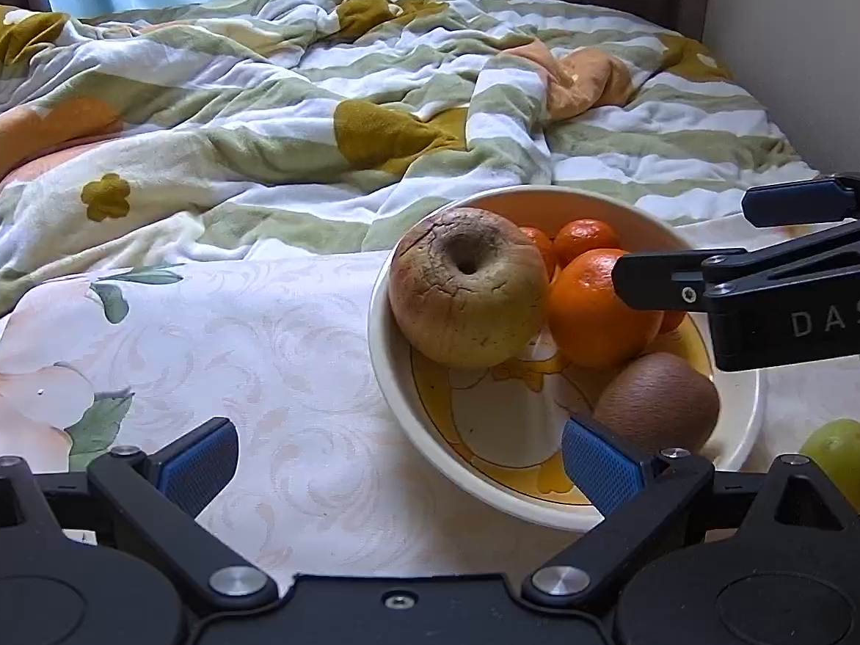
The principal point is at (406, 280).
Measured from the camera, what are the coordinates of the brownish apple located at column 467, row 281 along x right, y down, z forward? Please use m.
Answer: (0.027, -0.007, 0.221)
